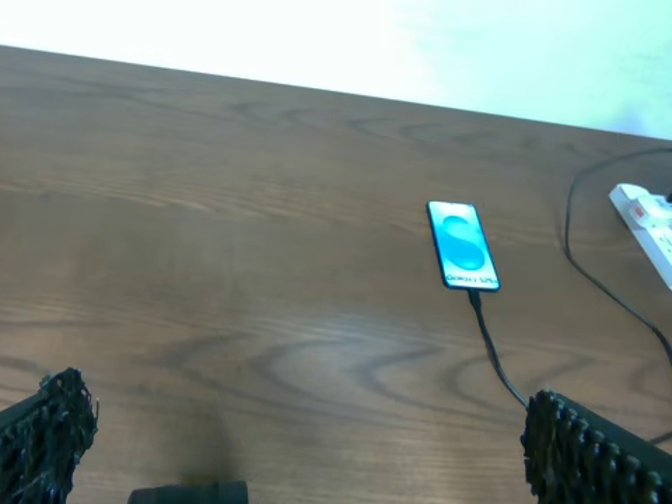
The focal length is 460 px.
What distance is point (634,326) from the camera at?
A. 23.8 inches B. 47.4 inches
A
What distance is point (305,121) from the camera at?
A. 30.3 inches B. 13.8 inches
A
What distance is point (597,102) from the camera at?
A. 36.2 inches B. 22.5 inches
A
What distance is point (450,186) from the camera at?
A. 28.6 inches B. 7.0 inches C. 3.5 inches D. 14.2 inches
A
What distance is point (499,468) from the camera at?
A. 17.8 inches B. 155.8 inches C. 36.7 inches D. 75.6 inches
A
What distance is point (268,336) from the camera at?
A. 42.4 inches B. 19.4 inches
B
